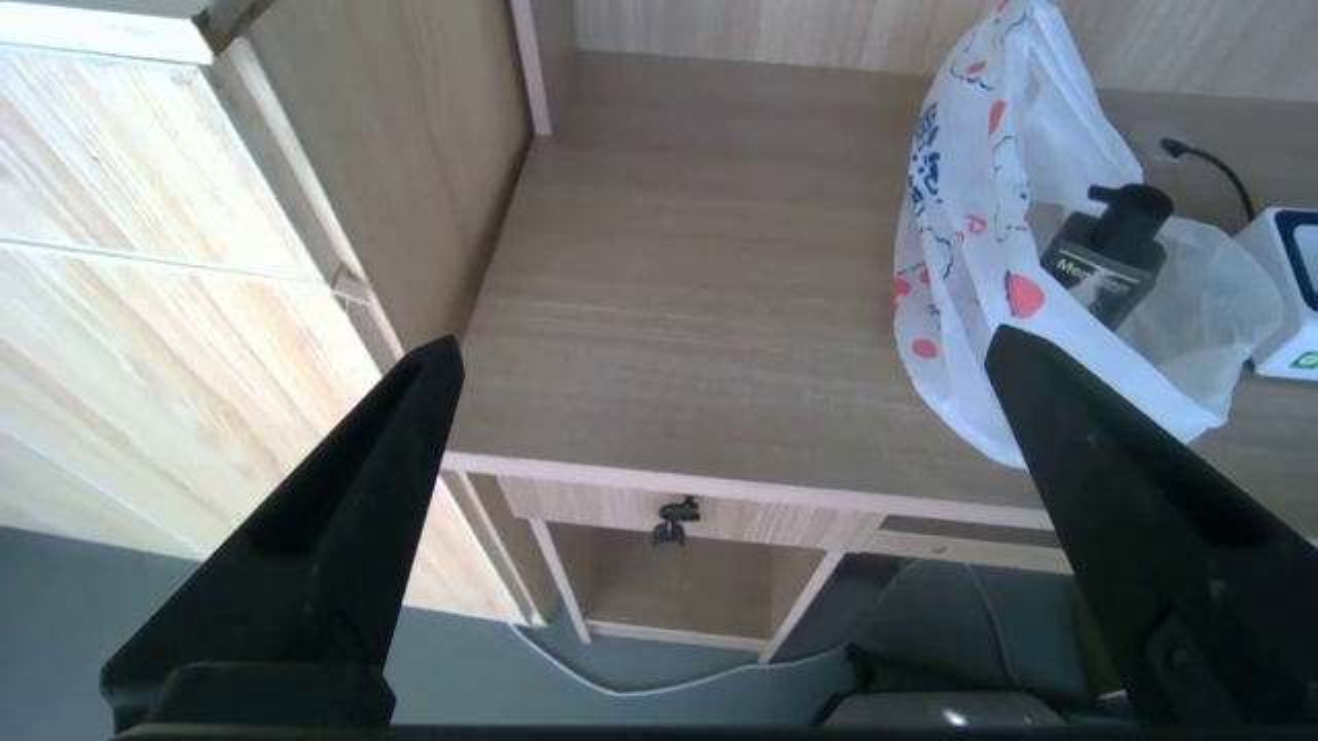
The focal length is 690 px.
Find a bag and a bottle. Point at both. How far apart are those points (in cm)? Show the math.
Bag: at (1018, 143), depth ≈ 42.3 cm
Bottle: at (1104, 258), depth ≈ 40.9 cm
Difference across the image ≈ 8.6 cm
Depth difference = 42.3 − 40.9 = 1.4 cm
Distance = √(difference across the image² + depth difference²) = √(8.6² + 1.4²) = 8.7 cm
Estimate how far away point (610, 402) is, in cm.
46.0
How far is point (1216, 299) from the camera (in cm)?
45.4
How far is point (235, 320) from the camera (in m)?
0.421
